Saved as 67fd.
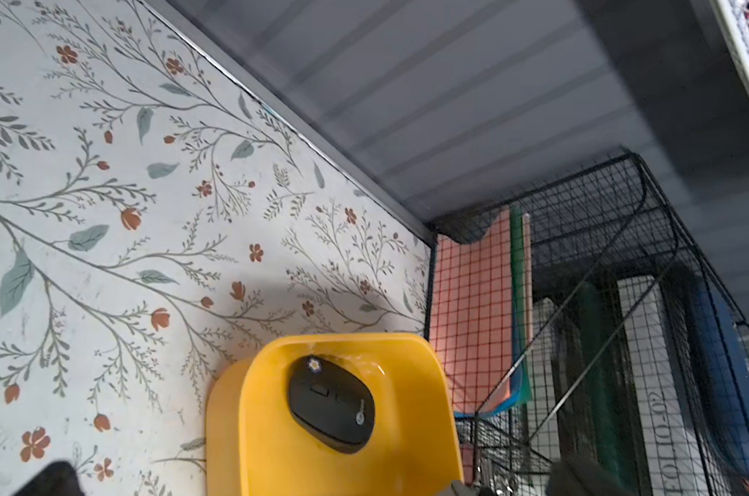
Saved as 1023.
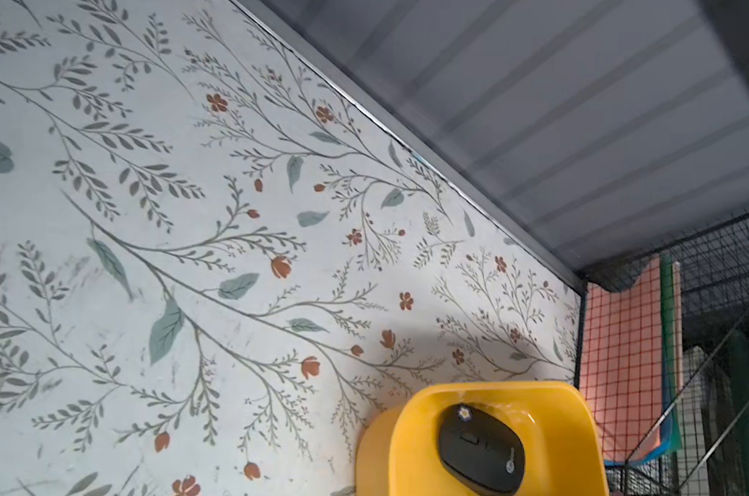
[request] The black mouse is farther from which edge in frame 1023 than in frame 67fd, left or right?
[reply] Left.
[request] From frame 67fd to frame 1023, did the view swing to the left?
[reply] Yes.
